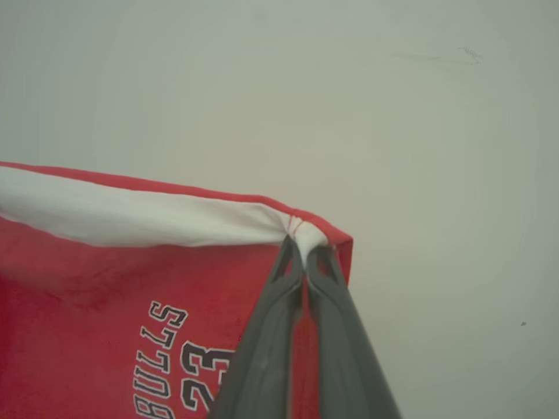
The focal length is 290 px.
(1) How far off is the point at (525, 74) from the point at (370, 96)?
A) 301 millimetres
B) 143 millimetres
Solution: B
(2) If you stretched a string from the point at (491, 261) straight to the point at (341, 152), how long would it be?
A) 178 millimetres
B) 51 millimetres
C) 95 millimetres
Solution: A
(3) How far is the point at (416, 367) away from the point at (432, 270)?
A) 155 millimetres
B) 64 millimetres
C) 100 millimetres
D) 243 millimetres
Solution: C
(4) If I'm looking through this camera, how far away is the point at (464, 125)?
A) 43 millimetres
B) 77 millimetres
C) 249 millimetres
D) 139 millimetres
Solution: C
